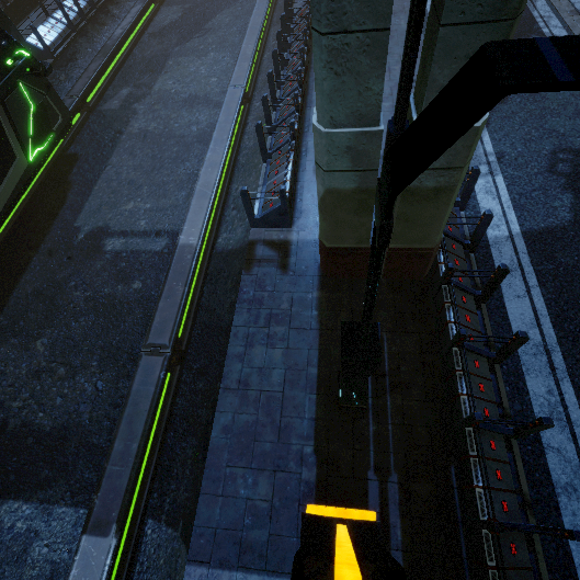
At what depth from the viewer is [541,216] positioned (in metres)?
7.73

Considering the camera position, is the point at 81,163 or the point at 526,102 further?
the point at 81,163

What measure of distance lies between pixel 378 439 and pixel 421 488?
887 millimetres

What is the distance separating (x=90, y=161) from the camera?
12.4 meters

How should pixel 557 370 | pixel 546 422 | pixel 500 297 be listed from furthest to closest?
1. pixel 500 297
2. pixel 557 370
3. pixel 546 422

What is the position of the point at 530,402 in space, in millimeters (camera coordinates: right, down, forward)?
(3999, 1861, 5942)

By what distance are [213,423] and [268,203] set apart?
4908 mm

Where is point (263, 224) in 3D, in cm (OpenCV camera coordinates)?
(-63, -160, 833)

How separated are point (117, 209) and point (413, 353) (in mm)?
9622

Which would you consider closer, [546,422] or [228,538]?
[546,422]

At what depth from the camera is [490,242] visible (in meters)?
7.55

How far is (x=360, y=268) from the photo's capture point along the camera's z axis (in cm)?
700

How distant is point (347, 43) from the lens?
351 cm

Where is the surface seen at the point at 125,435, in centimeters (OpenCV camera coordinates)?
(-310, 272, 680)

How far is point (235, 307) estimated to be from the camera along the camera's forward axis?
7.74 meters

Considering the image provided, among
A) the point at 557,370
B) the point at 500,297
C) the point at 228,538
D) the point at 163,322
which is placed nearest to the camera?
the point at 228,538

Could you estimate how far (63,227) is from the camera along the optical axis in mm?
10828

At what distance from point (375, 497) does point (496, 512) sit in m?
1.62

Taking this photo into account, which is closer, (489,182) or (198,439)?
(198,439)

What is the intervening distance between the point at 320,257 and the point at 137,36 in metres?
17.4

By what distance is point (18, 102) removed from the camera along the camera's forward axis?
32.7ft

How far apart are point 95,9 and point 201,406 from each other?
66.9ft

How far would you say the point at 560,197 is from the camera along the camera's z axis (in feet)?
26.0
